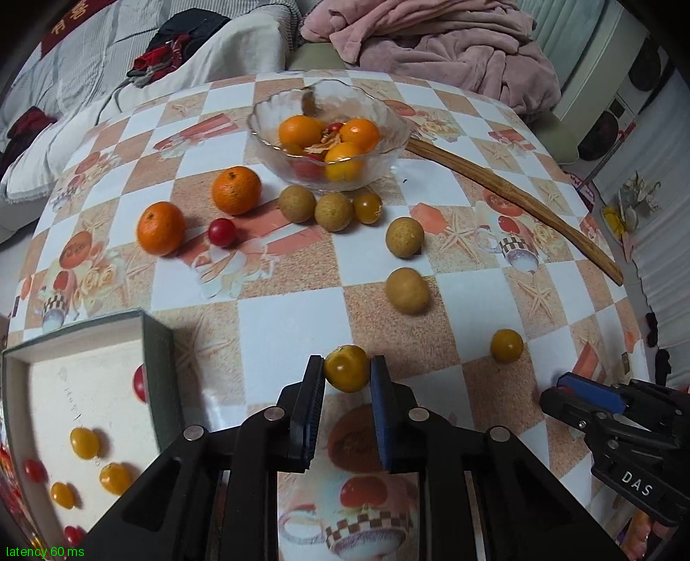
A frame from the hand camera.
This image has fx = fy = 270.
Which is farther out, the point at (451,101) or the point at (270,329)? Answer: the point at (451,101)
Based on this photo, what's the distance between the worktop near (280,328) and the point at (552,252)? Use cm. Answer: about 26.5 centimeters
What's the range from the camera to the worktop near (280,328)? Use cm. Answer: about 15.3 centimeters
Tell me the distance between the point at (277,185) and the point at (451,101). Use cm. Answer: about 32.0 centimeters
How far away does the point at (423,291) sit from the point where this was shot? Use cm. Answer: about 15.6 centimeters
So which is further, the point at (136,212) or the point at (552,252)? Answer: the point at (552,252)
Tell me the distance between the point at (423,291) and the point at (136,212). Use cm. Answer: about 24.5 centimeters
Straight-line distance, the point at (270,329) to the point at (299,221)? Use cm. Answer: about 7.7 centimeters
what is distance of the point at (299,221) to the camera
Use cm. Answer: about 17.8 centimeters
